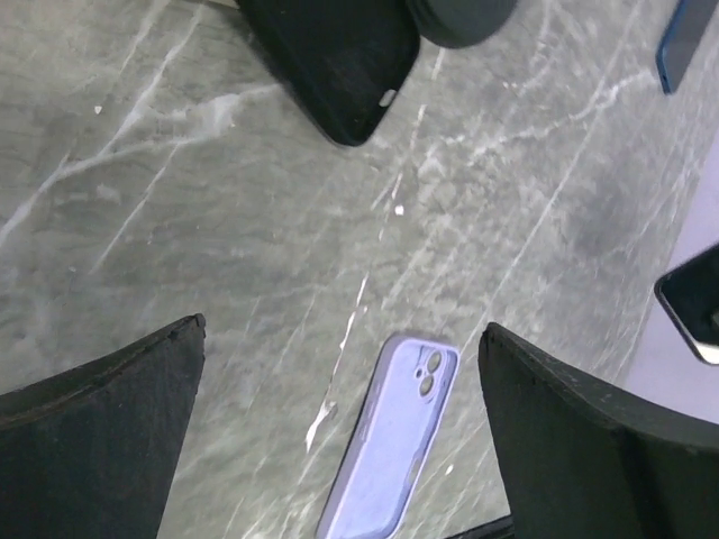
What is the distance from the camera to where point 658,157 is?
0.554 m

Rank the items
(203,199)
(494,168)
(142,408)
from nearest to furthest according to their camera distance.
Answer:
1. (142,408)
2. (203,199)
3. (494,168)

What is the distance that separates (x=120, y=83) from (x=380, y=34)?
4.79 inches

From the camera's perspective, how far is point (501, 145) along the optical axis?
338 mm

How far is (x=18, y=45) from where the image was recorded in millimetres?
149

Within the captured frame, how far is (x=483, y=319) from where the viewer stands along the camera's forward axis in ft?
1.252

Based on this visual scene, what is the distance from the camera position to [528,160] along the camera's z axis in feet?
1.197

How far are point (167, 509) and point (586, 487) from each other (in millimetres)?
215

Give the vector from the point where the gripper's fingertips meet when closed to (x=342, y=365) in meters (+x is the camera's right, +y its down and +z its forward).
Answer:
(-0.004, 0.038, 0.136)

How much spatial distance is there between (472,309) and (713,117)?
557 millimetres

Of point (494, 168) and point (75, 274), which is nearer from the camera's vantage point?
point (75, 274)

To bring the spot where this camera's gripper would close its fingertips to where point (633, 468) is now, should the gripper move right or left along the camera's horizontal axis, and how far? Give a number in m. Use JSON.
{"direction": "right", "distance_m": 0.043}

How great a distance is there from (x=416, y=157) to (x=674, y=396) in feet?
2.082

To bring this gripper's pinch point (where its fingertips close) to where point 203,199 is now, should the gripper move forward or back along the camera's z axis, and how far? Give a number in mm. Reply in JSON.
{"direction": "forward", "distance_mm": 54}

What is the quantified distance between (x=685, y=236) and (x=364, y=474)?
25.56 inches

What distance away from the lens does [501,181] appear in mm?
349

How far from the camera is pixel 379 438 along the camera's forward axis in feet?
1.059

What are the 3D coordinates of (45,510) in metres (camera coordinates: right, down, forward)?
(-0.049, 0.038, 0.075)

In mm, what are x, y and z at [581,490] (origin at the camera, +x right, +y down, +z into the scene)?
(37, 36, 79)

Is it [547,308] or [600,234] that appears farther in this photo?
[600,234]

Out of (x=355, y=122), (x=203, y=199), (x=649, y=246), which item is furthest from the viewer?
(x=649, y=246)

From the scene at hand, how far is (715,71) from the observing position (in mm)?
614

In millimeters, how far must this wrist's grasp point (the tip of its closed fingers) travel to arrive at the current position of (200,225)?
91

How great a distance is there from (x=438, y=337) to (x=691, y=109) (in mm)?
495

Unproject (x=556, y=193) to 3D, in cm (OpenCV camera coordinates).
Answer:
(16.7, -6.4, 41.0)

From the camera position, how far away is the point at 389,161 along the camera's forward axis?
0.268m

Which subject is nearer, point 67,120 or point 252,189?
point 67,120
